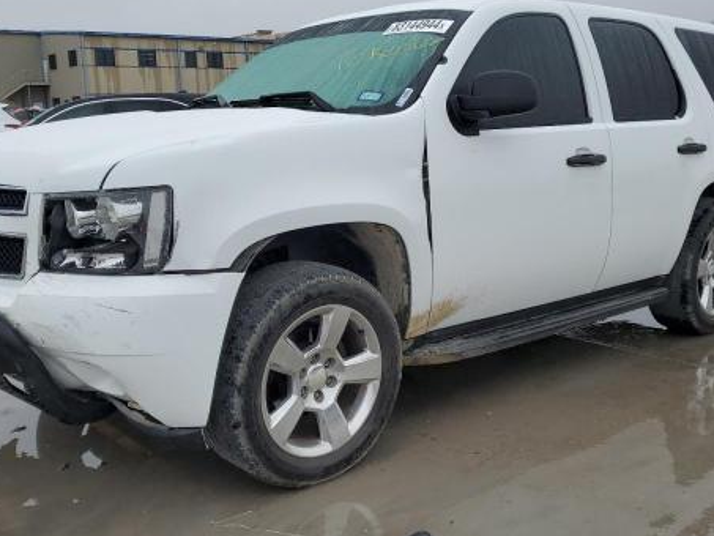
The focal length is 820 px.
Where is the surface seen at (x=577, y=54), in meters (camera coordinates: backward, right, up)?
(-4.04, 1.09, 1.05)

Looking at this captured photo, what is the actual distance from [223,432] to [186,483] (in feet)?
1.72

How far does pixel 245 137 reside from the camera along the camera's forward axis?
9.19 ft

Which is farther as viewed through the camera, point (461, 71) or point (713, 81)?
point (713, 81)

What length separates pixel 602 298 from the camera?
14.4ft

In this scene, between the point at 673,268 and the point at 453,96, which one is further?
the point at 673,268

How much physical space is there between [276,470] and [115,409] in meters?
0.64

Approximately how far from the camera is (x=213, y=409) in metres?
2.87

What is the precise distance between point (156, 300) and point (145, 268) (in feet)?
0.38

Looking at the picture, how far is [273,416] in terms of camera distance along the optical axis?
9.74 feet

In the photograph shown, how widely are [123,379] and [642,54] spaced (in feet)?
10.8

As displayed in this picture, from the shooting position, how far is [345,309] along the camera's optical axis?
10.1 feet

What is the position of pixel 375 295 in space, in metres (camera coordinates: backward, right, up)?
(-3.14, 0.07, -0.11)

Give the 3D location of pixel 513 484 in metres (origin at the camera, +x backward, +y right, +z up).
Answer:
(-3.20, 0.61, -0.84)

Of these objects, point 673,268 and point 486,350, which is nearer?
point 486,350

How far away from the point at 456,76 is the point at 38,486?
7.87 feet

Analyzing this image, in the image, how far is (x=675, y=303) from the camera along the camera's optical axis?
4894mm

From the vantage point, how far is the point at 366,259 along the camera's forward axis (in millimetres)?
3444

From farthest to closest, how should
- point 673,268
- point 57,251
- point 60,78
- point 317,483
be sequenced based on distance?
point 60,78
point 673,268
point 317,483
point 57,251

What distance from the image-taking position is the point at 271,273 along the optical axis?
9.84ft

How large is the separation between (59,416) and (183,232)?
0.87m

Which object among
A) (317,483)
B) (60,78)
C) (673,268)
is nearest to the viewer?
(317,483)

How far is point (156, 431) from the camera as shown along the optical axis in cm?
287
